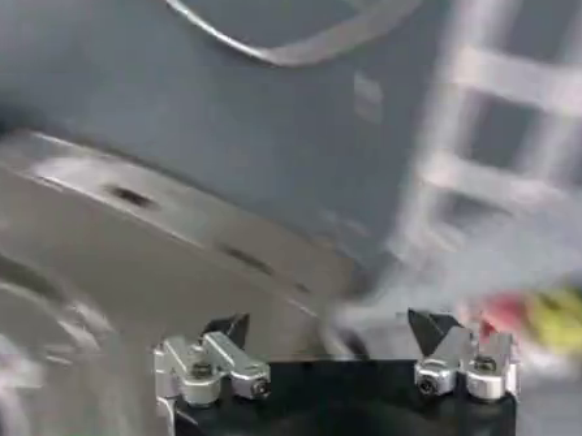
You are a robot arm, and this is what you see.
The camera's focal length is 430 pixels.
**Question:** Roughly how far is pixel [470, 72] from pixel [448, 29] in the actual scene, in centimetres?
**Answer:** 6.0

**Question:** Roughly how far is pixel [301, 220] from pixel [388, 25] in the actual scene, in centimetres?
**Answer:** 32.5

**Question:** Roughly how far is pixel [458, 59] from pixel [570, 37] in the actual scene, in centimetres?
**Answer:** 12.3

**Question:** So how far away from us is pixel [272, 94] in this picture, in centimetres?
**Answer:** 64.3

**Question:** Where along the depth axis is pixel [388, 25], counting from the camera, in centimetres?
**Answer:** 54.2

